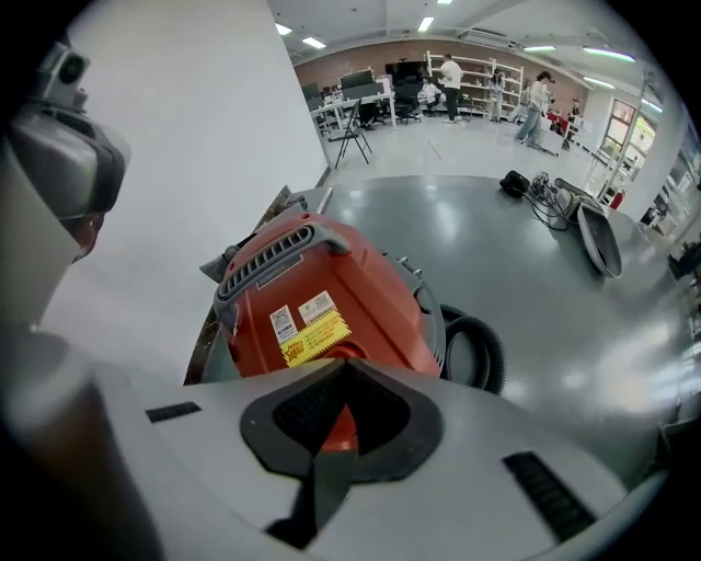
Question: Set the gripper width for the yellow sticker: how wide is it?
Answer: 0.026 meters.

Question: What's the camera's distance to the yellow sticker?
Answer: 0.135 meters.

